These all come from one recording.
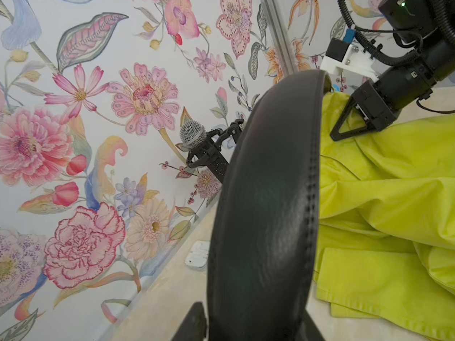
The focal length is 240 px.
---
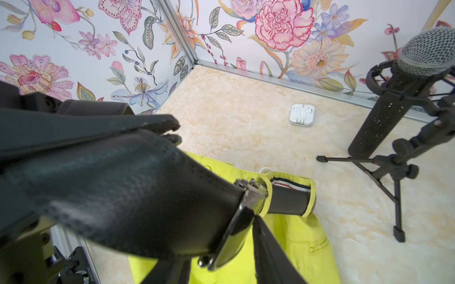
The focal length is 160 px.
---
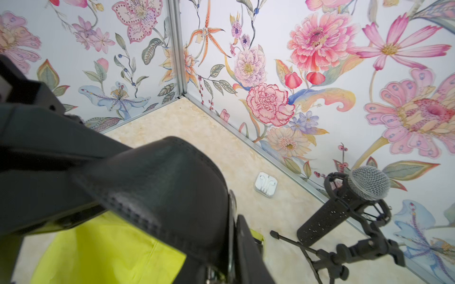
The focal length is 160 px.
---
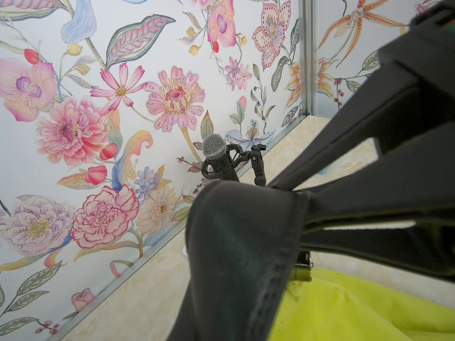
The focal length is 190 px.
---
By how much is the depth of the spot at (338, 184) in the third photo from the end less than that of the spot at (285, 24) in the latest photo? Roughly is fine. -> 24 cm
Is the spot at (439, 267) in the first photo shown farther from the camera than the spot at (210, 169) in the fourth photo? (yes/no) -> No
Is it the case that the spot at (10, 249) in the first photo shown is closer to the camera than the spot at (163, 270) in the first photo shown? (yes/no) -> Yes
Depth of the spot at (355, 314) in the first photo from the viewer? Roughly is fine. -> 31 cm
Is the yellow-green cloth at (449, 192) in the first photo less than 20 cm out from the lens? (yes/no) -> No
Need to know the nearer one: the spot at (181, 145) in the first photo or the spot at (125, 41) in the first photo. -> The spot at (125, 41) in the first photo
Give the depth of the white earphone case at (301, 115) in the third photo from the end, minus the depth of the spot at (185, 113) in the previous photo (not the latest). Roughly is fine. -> -24 cm
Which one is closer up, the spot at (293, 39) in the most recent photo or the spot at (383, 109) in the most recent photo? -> The spot at (383, 109) in the most recent photo
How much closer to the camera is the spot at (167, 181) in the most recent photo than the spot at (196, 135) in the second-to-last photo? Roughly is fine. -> 10 cm
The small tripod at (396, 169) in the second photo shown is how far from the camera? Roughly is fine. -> 25 cm
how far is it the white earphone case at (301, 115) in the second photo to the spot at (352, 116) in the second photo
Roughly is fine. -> 11 cm
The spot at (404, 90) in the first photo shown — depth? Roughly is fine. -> 31 cm
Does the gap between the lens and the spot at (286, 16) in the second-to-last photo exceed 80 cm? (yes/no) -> No
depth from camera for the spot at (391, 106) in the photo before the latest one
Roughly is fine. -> 30 cm
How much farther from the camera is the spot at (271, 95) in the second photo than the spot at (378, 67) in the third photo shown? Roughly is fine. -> 22 cm
